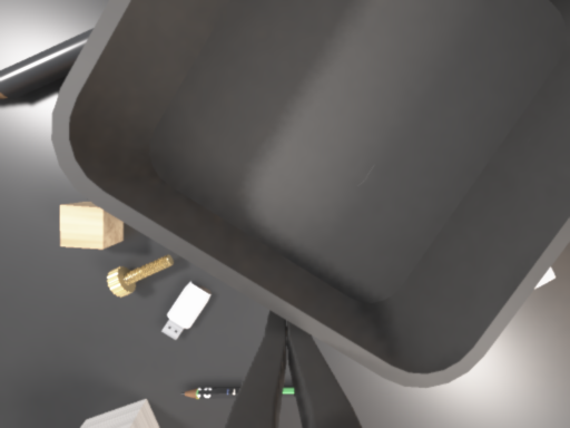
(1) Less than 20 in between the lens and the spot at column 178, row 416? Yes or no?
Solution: yes
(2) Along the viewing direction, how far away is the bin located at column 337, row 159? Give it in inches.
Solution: I'd say 8.3 in.
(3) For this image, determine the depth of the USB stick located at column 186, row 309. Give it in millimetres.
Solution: 217 mm or so.
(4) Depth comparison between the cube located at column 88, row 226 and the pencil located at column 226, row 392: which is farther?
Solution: The pencil is deeper.
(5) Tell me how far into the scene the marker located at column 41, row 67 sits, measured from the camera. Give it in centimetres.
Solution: Roughly 18.7 cm.
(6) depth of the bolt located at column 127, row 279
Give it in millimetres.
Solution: That's 207 mm.
